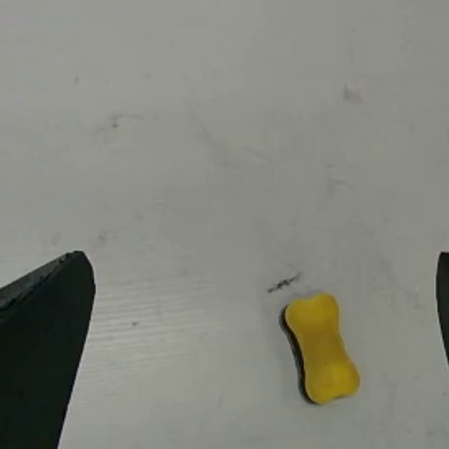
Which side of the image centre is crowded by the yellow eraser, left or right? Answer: right
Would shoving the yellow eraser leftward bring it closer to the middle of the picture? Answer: yes
